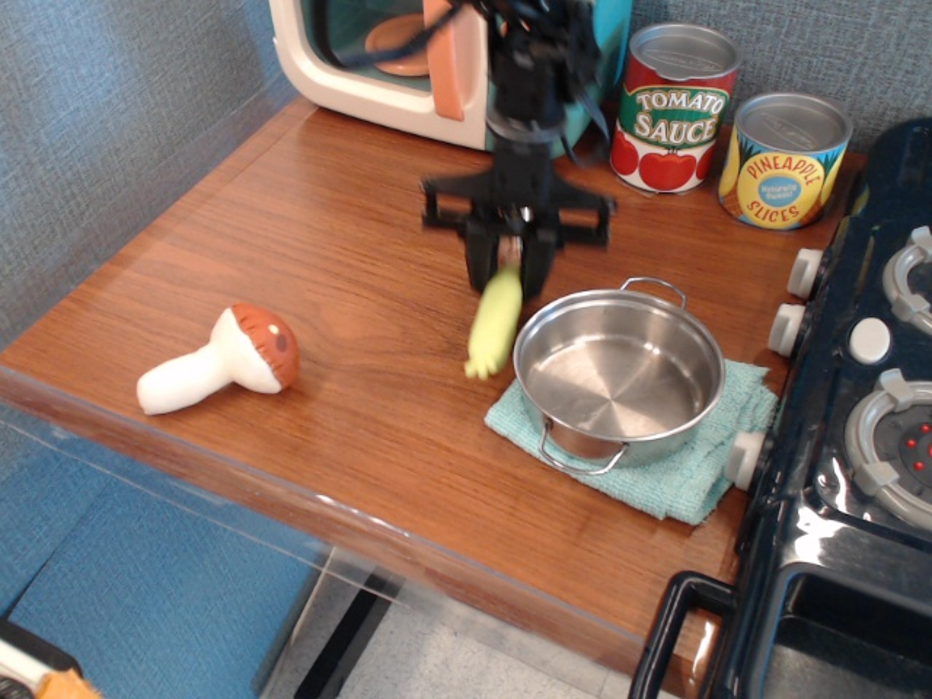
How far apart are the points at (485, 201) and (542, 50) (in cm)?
8.3
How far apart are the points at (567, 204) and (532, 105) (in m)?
0.06
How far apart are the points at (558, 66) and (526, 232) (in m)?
0.10
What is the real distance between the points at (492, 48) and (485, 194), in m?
0.07
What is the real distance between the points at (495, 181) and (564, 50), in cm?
7.2
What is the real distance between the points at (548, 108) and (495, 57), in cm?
3.6
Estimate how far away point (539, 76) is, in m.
0.40
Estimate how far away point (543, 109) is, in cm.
40.6
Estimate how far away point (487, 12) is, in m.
0.39
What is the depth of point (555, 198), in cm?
45.4
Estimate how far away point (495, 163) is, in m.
0.43
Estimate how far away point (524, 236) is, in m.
0.47
